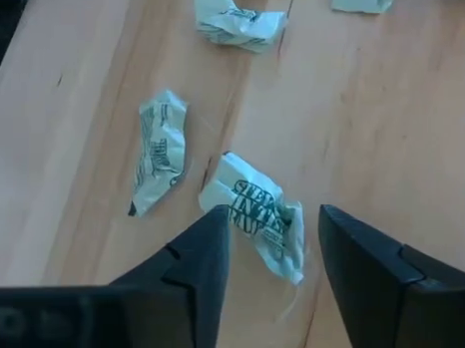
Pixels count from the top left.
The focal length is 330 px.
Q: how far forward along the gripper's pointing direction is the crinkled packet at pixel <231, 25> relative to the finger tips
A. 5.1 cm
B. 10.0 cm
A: A
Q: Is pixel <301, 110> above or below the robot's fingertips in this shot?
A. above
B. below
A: A
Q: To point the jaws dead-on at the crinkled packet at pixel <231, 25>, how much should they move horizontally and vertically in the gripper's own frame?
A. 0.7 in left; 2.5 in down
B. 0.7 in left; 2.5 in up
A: B
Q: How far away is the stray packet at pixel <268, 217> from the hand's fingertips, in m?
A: 0.005 m
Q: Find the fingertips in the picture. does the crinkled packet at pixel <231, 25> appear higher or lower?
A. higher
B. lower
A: A
